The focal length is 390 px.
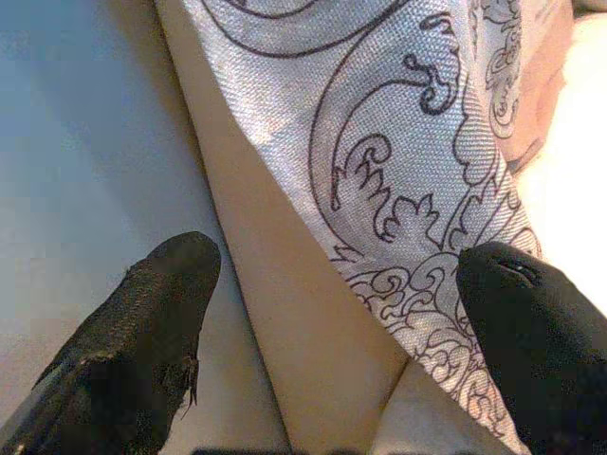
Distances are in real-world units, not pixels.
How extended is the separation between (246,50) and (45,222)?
15.9cm

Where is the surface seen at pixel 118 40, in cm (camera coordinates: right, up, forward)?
(-9.8, 10.0, 20.2)

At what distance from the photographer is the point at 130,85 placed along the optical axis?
21.5cm

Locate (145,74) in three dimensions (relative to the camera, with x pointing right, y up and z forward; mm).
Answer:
(-91, 88, 220)

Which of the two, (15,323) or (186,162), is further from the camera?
(186,162)

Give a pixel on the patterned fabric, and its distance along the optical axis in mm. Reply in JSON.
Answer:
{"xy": [417, 191], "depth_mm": 126}

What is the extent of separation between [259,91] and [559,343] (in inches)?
3.69

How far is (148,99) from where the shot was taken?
0.738ft

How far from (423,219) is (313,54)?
63mm

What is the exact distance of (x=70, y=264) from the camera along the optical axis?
0.720ft

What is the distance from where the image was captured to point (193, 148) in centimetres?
25.9

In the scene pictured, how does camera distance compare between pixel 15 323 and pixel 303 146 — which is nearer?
pixel 303 146

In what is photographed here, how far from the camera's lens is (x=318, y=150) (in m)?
0.12

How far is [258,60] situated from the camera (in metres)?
0.11

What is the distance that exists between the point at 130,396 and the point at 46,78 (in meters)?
0.18

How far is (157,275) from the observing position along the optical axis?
7.6cm

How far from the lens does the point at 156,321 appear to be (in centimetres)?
6.8

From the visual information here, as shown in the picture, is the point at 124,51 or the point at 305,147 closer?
the point at 305,147
